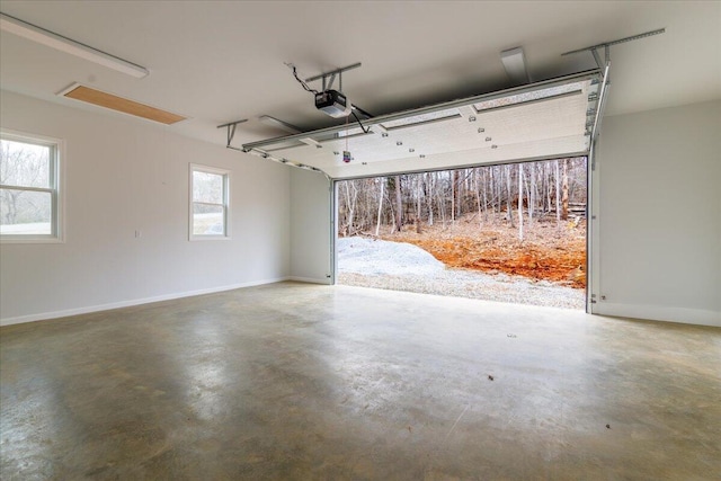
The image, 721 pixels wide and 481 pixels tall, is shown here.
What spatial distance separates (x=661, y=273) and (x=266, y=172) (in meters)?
7.51

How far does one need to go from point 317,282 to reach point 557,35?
648 centimetres

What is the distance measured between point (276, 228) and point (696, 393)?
24.3ft

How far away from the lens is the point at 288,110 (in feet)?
15.1

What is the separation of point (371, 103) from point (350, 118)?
54 cm

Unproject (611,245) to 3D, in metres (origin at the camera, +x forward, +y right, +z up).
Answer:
(4.82, 3.73, -0.07)

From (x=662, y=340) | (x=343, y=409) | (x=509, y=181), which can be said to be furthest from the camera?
(x=509, y=181)

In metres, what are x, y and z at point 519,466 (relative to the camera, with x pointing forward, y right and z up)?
(1.70, 0.83, -1.18)

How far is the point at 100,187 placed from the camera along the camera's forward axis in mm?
5051

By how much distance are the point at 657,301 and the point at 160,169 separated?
8121 mm

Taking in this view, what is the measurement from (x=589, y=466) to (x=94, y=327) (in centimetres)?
528

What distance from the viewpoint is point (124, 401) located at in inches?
93.1

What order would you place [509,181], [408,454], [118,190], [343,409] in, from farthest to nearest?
[509,181] → [118,190] → [343,409] → [408,454]

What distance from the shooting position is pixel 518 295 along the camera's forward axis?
22.5 feet

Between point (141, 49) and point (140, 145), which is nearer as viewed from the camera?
point (141, 49)

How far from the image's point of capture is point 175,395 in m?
2.45

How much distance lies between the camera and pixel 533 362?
312cm

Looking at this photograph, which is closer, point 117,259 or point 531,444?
point 531,444

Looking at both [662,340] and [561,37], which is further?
[662,340]

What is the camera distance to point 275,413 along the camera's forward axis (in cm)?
220

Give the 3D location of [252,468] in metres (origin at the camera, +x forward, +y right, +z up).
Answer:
(1.69, -0.56, -1.18)

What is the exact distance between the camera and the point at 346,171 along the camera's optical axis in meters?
7.12

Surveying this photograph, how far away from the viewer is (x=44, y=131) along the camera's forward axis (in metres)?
4.49
